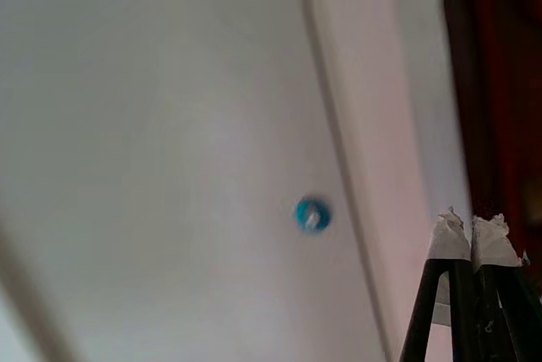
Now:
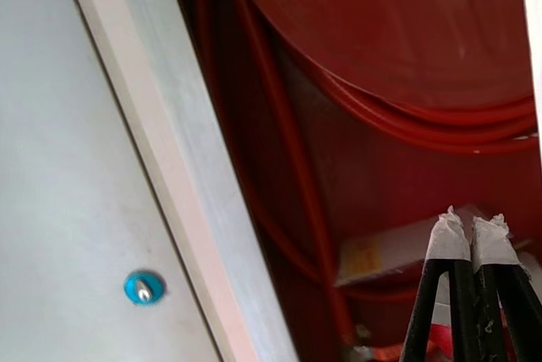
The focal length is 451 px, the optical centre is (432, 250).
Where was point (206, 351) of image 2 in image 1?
[360, 286]
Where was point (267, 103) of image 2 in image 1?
[473, 16]
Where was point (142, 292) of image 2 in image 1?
[309, 220]
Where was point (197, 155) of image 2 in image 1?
[416, 57]
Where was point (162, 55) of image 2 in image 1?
out of view
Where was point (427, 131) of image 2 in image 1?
out of view
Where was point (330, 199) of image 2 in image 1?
[511, 136]
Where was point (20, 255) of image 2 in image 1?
[211, 173]
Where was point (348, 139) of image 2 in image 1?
out of view
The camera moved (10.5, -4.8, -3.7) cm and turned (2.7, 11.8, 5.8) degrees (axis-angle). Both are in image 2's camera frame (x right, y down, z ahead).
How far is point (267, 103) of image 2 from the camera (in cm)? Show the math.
In image 1: (473, 16)
Lens distortion: small
Corrected for the turn = (473, 16) rotated by (-2.7, -11.8, -5.8) degrees = (358, 42)
Parallax in x = 358 - 267 = 91 px
Pixels from centre = 358 - 432 = -74 px
Depth = (focal length * move right - pixels from centre * move ahead) / parallax = (451 * 10.5 - (-74) * (-3.7)) / 91 = (4735.5 - 273.8) / 91 = 4461.7 / 91 = 49.0 cm
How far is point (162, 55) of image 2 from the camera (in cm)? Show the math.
In image 1: out of view, so can't triangulate
Depth ≈ 35.9 cm
